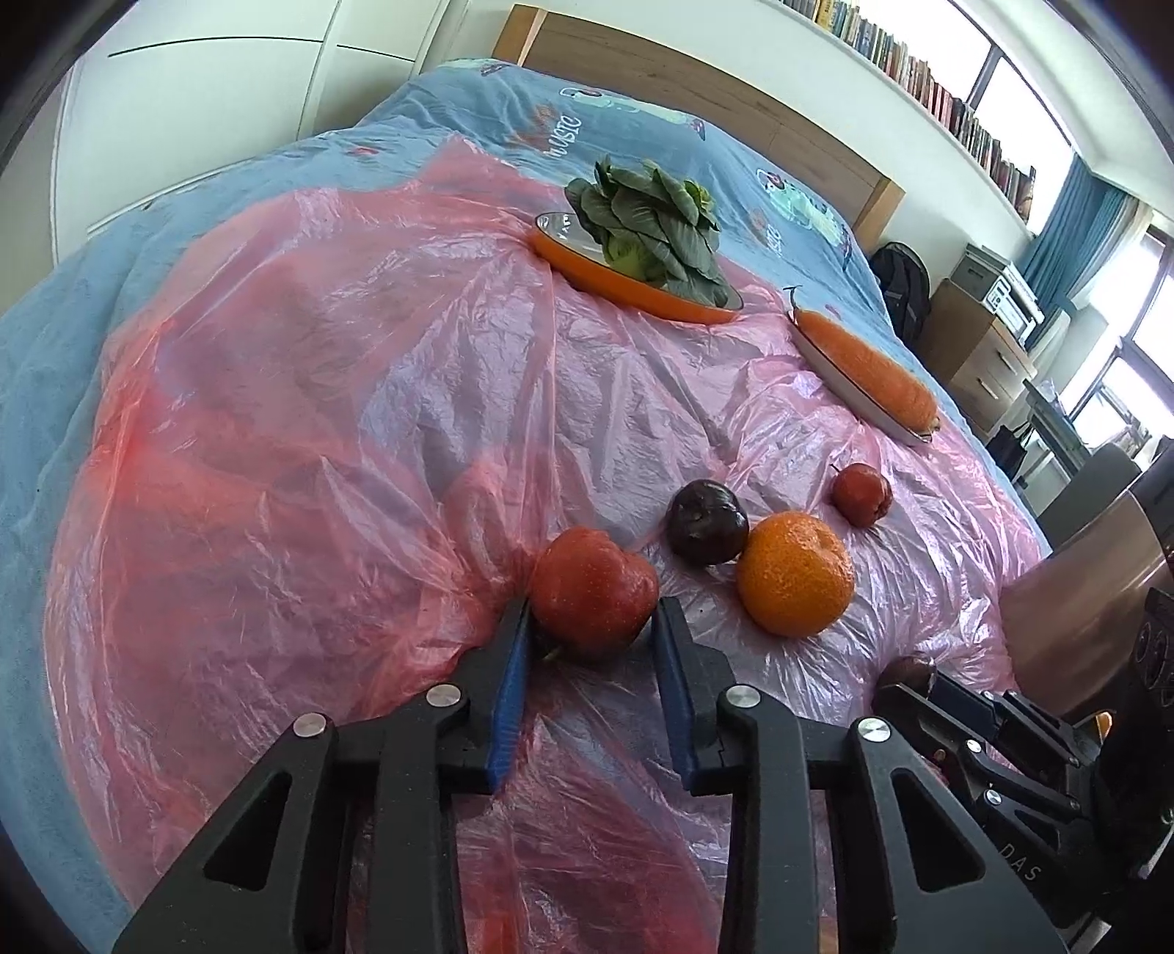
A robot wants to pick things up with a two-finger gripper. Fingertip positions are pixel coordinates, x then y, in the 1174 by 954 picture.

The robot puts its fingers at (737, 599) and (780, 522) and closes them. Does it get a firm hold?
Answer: Yes

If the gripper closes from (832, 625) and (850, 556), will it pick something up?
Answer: No

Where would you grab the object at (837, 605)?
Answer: [[685, 460], [839, 643]]

